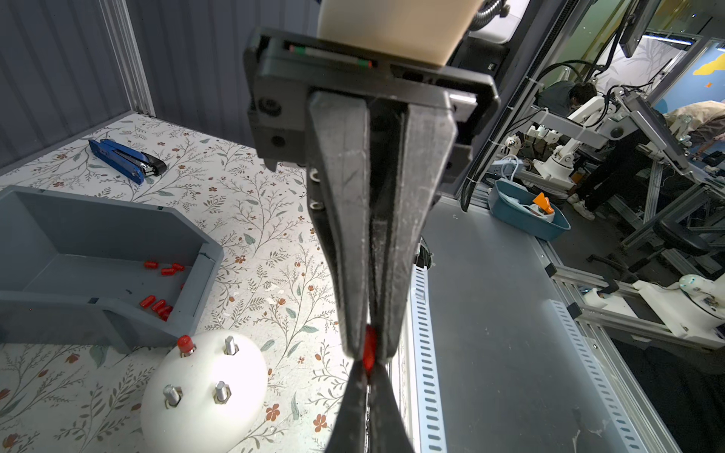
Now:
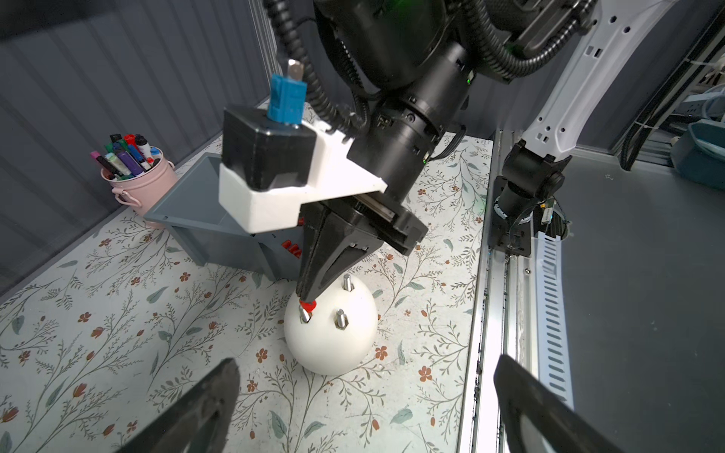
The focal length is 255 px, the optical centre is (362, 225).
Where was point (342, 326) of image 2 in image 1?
[223, 400]
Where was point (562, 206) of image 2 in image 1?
[426, 241]
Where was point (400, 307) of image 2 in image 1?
[294, 355]
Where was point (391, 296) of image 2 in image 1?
[283, 345]
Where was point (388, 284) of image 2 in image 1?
[280, 332]
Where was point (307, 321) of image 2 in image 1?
[176, 403]
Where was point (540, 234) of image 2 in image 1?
[413, 266]
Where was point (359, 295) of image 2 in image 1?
[244, 356]
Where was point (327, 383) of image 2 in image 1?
out of view
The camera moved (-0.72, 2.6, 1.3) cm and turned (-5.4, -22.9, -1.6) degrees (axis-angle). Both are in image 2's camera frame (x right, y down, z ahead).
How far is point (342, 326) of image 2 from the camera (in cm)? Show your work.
Same point in image 1: (223, 400)
Lens distortion: small, but non-square pixels can throw off triangulation
Depth by eye ~ 27.4 cm
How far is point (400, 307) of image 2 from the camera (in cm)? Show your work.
Same point in image 1: (294, 355)
Lens distortion: small, but non-square pixels can throw off triangulation
Depth by eye ~ 40.5 cm
